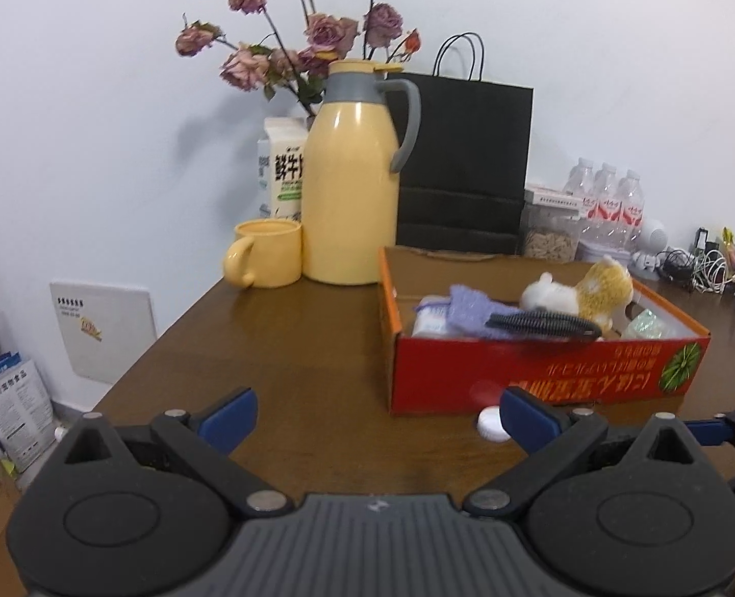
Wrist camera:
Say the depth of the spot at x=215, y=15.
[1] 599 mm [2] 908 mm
[1]
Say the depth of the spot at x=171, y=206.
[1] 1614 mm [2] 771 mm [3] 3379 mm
[2]
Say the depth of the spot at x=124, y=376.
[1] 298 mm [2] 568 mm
[1]
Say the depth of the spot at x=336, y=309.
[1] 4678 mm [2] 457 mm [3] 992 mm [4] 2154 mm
[2]
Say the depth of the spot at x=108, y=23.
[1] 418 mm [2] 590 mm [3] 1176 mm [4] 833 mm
[2]
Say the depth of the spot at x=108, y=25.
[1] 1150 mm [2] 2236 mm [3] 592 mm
[3]
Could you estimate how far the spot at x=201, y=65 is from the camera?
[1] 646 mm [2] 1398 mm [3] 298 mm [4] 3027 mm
[1]
